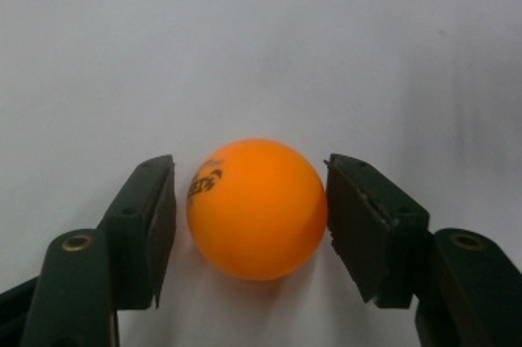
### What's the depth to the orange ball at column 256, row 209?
7 centimeters

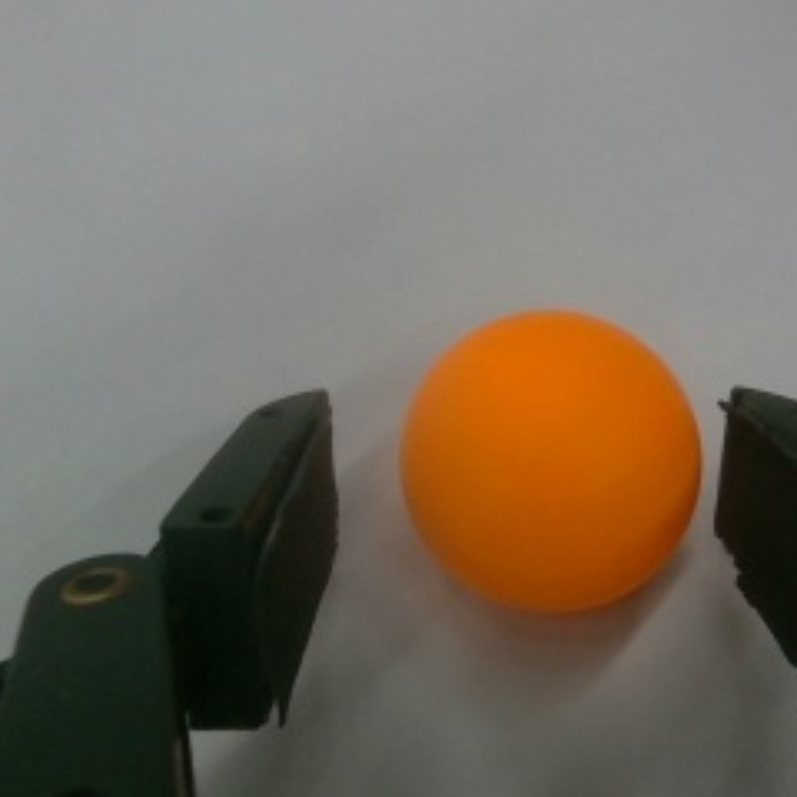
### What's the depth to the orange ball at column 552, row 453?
8 centimeters

